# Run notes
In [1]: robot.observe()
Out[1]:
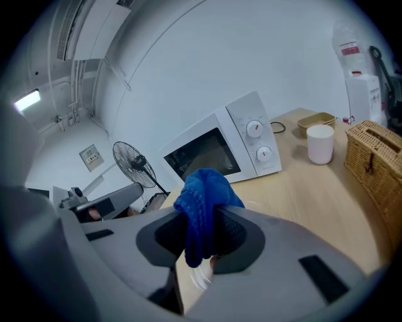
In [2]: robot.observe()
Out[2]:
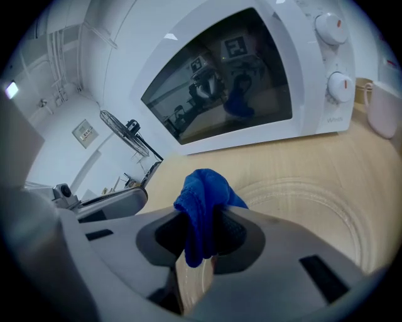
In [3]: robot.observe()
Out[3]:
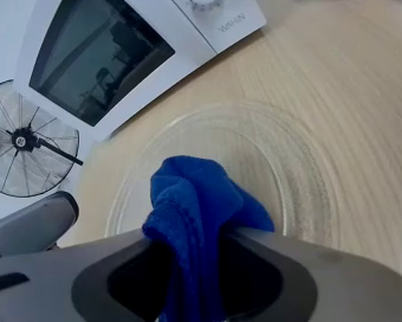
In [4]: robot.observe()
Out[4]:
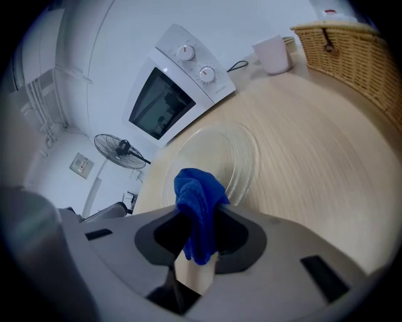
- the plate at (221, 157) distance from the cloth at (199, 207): 4 in
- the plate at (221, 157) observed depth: 7 in
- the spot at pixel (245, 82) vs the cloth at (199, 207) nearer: the cloth at (199, 207)
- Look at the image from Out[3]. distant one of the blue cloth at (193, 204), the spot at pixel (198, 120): the spot at pixel (198, 120)
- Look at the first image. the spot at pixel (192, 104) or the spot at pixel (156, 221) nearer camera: the spot at pixel (156, 221)
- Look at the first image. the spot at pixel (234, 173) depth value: 12 in
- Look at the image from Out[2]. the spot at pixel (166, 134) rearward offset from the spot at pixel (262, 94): 6 in
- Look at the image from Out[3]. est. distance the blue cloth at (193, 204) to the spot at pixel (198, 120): 5 in
